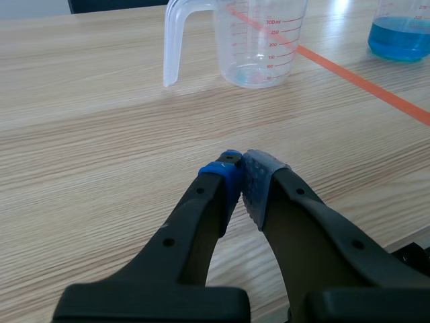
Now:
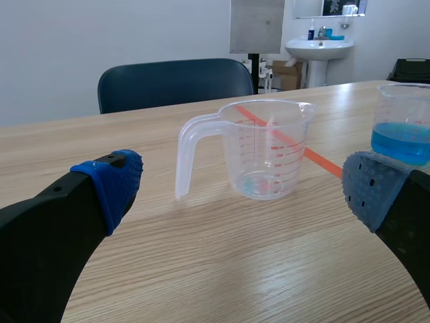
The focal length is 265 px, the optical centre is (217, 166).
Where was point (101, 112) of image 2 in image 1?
[73, 12]
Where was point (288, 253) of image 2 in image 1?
[279, 131]
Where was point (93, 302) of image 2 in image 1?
[88, 171]
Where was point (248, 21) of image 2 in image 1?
out of view
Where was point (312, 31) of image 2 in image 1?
out of view
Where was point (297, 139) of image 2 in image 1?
[294, 14]
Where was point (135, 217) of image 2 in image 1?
[123, 104]
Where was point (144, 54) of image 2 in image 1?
out of view
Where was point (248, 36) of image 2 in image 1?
out of view
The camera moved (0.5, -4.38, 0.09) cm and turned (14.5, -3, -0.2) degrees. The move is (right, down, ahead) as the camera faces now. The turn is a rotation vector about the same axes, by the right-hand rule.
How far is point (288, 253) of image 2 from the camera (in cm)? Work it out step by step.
Same point in image 1: (279, 131)
Lens distortion: small
Corrected for the turn = (279, 131) rotated by (-14.5, 3, 0.2) degrees = (294, 199)
Shift in y = 199 - 253 = -54 px
Pixels from centre = 199 - 166 = 33 px
Depth = (focal length * move down - pixels from centre * move ahead) / shift = (265 * (-4.38) - 33 * 0.09) / (-54) = (-1160.7 - 2.97) / (-54) = -1163.67 / (-54) = 21.5 cm
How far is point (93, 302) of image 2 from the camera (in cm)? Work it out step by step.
Same point in image 1: (88, 171)
Lens distortion: small
Corrected for the turn = (88, 171) rotated by (-14.5, 3, 0.2) degrees = (100, 238)
Shift in y = 238 - 302 = -64 px
Pixels from centre = 238 - 166 = 72 px
Depth = (focal length * move down - pixels from centre * move ahead) / shift = (265 * (-4.38) - 72 * 0.09) / (-64) = (-1160.7 - 6.48) / (-64) = -1167.18 / (-64) = 18.2 cm
